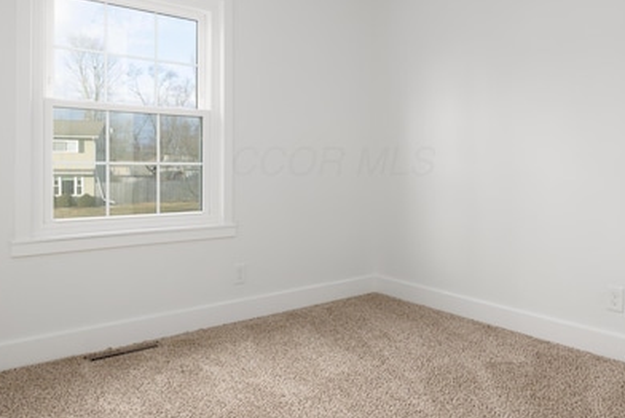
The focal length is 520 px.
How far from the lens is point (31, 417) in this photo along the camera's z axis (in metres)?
2.24

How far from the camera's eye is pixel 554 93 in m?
2.93

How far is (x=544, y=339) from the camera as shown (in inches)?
120

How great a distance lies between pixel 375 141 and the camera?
4.12 m

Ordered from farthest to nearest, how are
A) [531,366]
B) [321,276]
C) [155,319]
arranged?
[321,276]
[155,319]
[531,366]

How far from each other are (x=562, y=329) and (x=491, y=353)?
477 mm

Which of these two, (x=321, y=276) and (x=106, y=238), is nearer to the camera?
(x=106, y=238)

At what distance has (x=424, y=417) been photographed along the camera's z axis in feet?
7.14

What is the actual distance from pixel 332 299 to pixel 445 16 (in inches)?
86.2

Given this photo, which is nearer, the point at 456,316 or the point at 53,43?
the point at 53,43

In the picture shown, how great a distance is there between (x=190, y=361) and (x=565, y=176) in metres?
2.28

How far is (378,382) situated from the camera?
2.53 m

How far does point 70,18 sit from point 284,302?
7.26 feet

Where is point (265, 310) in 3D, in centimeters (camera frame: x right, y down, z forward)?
(-31, 67, 362)

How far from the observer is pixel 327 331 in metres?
3.28

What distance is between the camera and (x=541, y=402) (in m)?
2.27

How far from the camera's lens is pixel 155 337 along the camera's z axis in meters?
3.17

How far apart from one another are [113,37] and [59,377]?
1.85 metres

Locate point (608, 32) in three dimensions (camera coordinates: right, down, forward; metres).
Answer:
(1.57, -0.93, 2.64)

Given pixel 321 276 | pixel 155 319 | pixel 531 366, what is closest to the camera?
pixel 531 366

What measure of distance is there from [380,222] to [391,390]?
1.88 m

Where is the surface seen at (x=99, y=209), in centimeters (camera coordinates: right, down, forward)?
(-121, 0, 306)

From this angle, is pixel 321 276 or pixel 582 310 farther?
pixel 321 276
